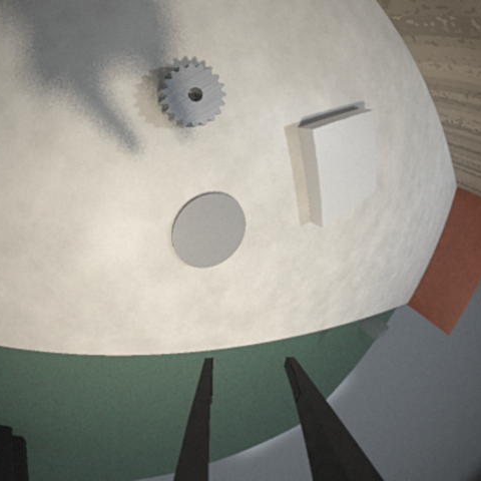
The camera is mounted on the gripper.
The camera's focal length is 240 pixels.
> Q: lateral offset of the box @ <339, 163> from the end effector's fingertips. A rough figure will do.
6 inches to the right.
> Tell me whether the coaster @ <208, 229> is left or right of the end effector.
Left.
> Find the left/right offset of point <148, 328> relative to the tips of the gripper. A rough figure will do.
4 inches to the left.
